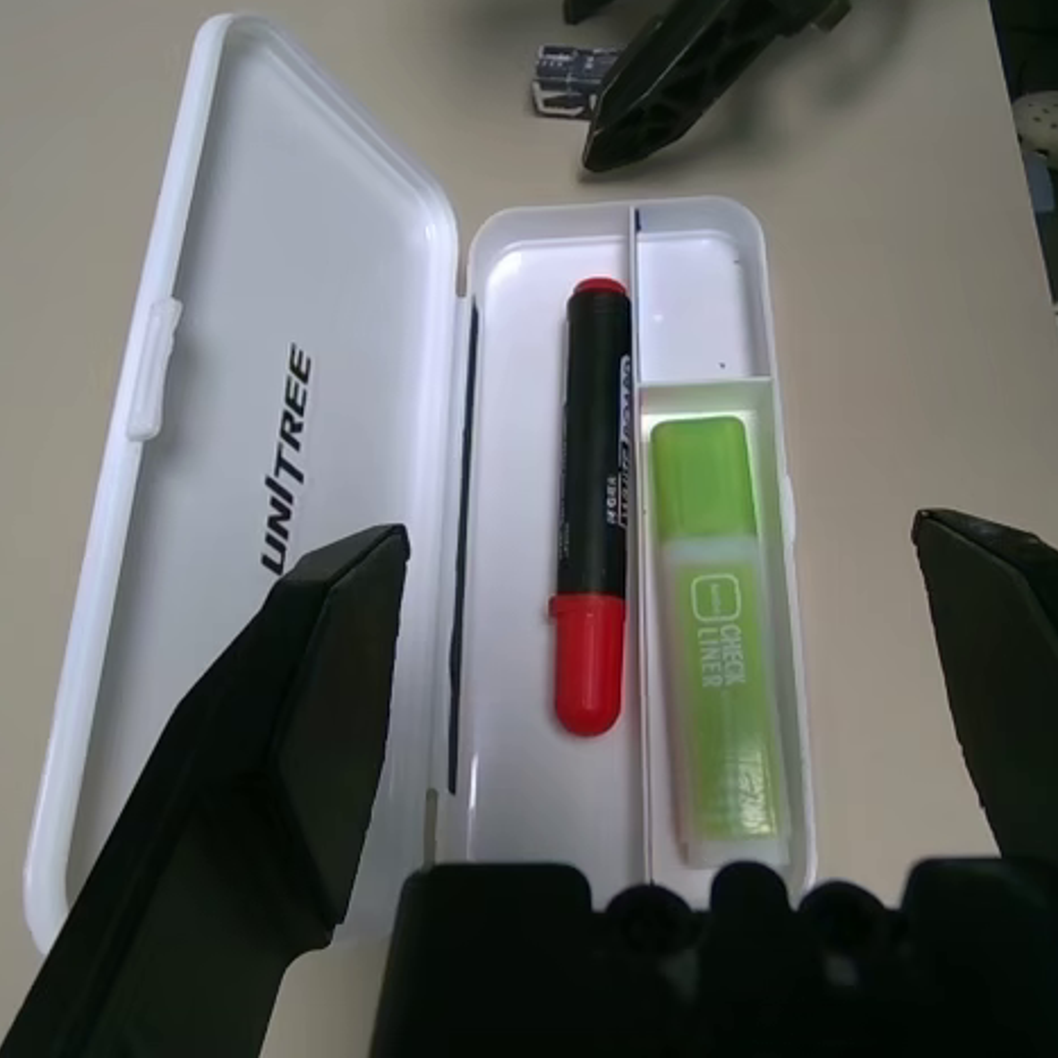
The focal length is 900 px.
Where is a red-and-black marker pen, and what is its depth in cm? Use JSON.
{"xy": [585, 606], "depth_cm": 21.8}
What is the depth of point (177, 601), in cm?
16.6
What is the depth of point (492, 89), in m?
0.31
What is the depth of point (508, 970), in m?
0.06
